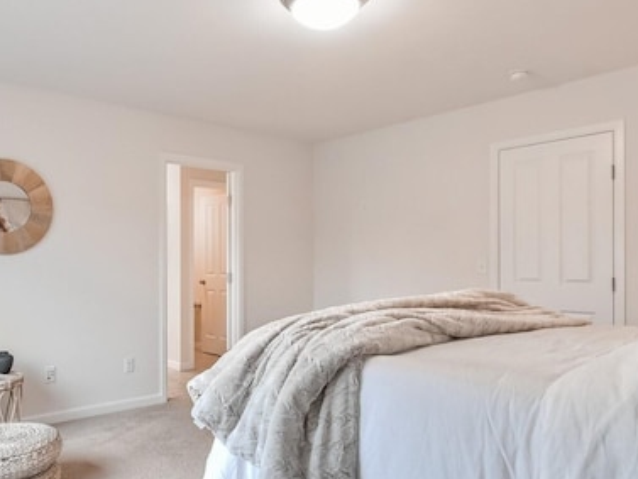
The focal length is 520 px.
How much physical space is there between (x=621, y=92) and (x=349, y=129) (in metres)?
2.10

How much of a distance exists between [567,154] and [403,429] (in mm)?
3093

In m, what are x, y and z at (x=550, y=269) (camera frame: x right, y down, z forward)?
(1.63, 0.23, 3.92)

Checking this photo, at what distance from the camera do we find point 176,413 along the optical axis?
3.78m

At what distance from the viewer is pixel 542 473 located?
1096 millimetres

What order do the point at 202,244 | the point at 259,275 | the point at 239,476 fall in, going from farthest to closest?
1. the point at 202,244
2. the point at 259,275
3. the point at 239,476

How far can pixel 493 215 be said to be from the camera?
4205mm

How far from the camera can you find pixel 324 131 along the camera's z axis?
16.2ft

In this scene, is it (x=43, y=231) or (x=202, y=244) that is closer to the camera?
(x=43, y=231)

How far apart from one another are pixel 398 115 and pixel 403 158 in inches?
15.7

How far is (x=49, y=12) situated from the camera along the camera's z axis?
244 centimetres

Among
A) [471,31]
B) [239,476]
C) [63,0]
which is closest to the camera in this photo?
[239,476]

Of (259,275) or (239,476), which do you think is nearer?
(239,476)

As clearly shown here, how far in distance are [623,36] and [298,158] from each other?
2930mm

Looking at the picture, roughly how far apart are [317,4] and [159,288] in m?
2.67

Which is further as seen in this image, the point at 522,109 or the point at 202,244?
the point at 202,244

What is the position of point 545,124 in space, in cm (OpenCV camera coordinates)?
(160, -82, 396)

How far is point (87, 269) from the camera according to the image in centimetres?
372

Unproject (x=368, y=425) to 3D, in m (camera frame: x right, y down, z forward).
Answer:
(0.13, 0.52, 1.44)

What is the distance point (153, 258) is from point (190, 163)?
894mm

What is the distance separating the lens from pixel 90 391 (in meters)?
3.68

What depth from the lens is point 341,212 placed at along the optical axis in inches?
204

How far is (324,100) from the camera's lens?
402 cm
